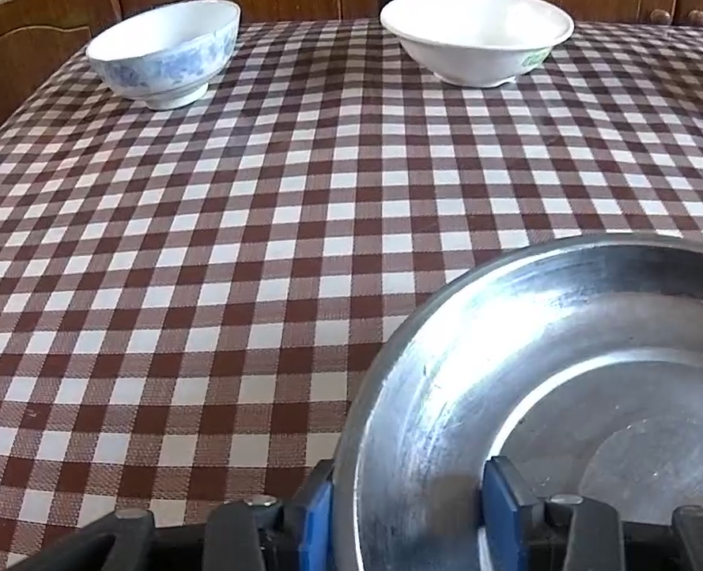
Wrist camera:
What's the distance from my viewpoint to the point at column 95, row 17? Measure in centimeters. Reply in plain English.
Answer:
The range from the camera to the point at column 95, row 17 is 73.4 centimeters.
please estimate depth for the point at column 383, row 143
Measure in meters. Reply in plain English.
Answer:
The range from the camera to the point at column 383, row 143 is 0.375 meters.
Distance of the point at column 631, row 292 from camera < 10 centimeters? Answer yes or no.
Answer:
No
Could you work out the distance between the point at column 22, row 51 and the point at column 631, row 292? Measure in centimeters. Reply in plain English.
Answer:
The distance of the point at column 22, row 51 from the point at column 631, row 292 is about 92.5 centimeters.
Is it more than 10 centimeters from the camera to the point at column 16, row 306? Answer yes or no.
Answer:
Yes
